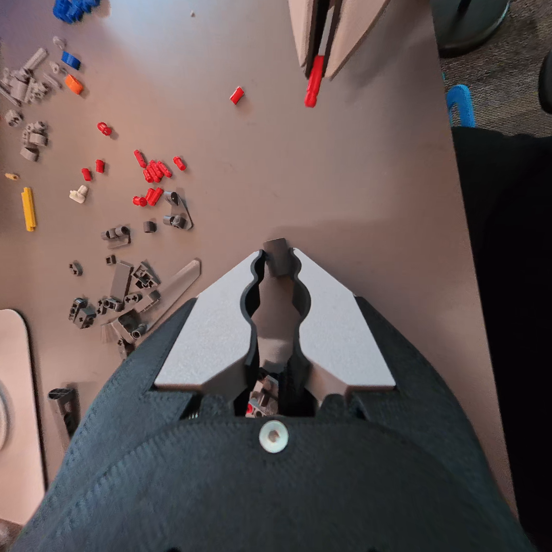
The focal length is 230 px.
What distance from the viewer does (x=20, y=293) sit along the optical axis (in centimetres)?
24.3

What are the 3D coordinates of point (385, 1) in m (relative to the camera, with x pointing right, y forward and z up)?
(0.035, 0.073, 0.086)

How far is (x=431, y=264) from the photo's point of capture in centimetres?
13.0

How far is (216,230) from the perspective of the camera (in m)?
0.17

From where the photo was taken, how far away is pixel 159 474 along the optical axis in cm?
4.4

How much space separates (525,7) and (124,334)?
4.346ft

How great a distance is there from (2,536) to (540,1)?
5.247ft

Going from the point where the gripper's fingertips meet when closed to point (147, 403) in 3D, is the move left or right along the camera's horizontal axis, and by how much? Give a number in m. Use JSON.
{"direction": "left", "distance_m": 0.033}

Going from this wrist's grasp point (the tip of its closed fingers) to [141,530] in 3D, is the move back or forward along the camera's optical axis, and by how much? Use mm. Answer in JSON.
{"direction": "back", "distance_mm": 114}

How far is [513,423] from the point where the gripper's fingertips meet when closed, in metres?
0.22

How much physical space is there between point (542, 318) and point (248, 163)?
0.745 feet

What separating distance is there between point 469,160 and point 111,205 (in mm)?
378

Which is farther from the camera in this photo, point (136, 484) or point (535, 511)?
point (535, 511)

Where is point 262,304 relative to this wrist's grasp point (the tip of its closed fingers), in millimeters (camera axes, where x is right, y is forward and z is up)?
(-9, 9, -36)

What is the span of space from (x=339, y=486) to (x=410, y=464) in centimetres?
1.5

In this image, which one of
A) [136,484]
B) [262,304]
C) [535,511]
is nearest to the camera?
[136,484]

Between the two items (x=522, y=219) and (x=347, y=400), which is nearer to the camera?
(x=347, y=400)

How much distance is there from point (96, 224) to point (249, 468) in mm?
241

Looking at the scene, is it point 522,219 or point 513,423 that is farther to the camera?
point 522,219

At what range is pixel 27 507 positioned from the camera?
0.787 feet

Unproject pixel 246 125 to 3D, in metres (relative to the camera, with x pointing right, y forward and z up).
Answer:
(-0.020, 0.162, 0.105)

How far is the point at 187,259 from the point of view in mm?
179

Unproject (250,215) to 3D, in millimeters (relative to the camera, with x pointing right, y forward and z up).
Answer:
(-18, 163, 42)

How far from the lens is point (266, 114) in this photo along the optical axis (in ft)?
0.52

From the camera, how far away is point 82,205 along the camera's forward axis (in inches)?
8.35

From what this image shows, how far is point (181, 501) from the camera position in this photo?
0.04 m

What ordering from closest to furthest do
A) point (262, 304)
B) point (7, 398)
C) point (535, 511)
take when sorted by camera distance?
point (262, 304) → point (535, 511) → point (7, 398)
